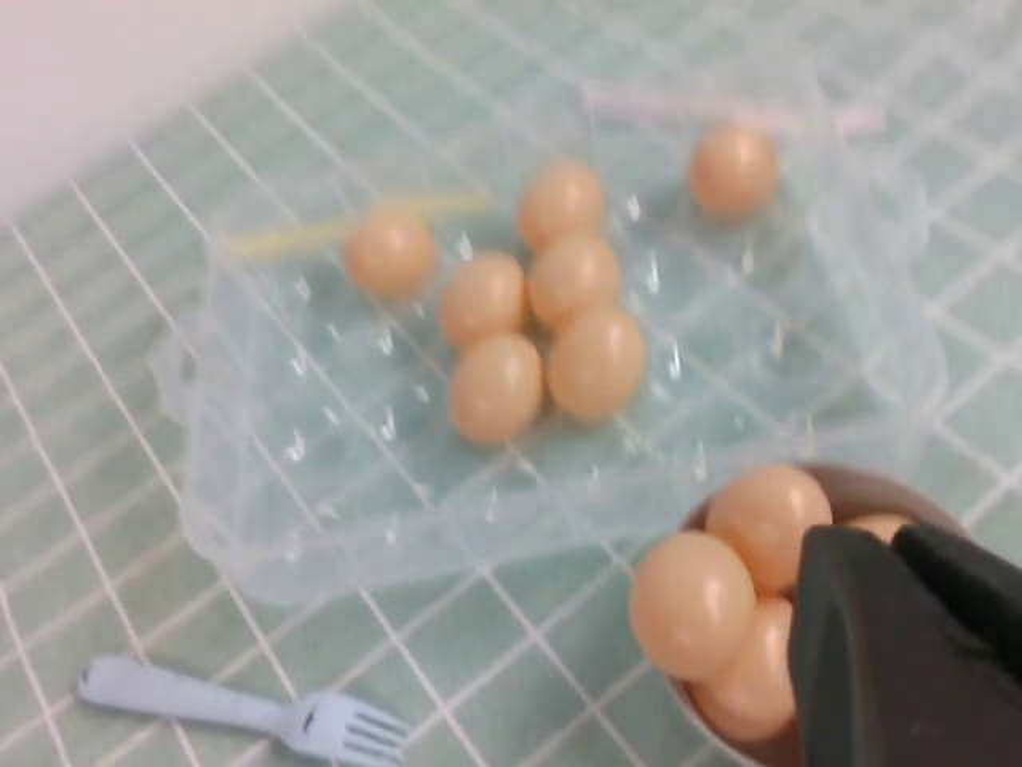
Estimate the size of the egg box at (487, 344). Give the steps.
True size: about 36.6 cm
Edges: (187, 431), (922, 220)
Size in the image = sqrt((922 - 187)^2 + (431 - 220)^2) = 765 px
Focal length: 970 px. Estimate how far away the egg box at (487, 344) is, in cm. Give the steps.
Distance = focal length * true size / size in the image = 970 * 36.6 / 765 = 46.4 cm
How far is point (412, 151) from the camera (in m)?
0.605
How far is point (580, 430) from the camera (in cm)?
45.4
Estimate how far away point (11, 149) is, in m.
0.635
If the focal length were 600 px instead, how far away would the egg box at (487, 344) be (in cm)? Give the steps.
Distance = focal length * true size / size in the image = 600 * 36.6 / 765 = 28.7 cm
